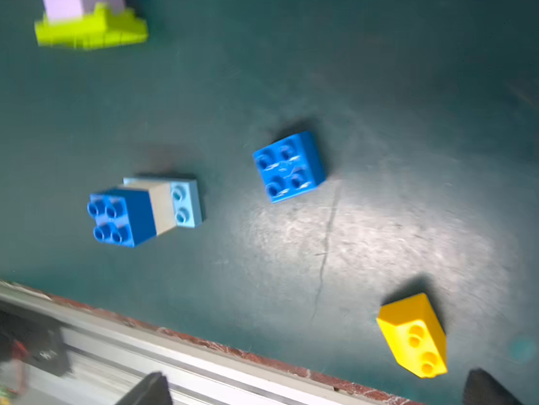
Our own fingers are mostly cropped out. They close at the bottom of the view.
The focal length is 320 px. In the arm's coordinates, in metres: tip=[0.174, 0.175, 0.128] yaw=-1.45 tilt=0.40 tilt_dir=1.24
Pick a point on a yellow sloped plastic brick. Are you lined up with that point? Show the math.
Yellow sloped plastic brick: at (410, 325)
Spot straight below the gripper: (381, 241)
Offset right in the picture ≈ 0.023 m
Offset up in the picture ≈ -0.035 m
Picture right, in the arm's axes = (cos(yaw), sin(yaw)) = (cos(-1.45), sin(-1.45)) = (0.121, -0.993)
Picture up, in the arm's axes = (-sin(yaw), cos(yaw)) = (0.993, 0.121)
Move = offset right * picture right + offset up * picture up = 0.023 * (0.121, -0.993) + (-0.035) * (0.993, 0.121) = (-0.032, -0.027) m
New position = tip + move = (0.174, 0.175) + (-0.032, -0.027) = (0.142, 0.148) m
Distance to move = sqrt((-0.032)^2 + (-0.027)^2) = 0.042 m
Lined up (within 0.02 m)? 0.042 >= 0.02, so no
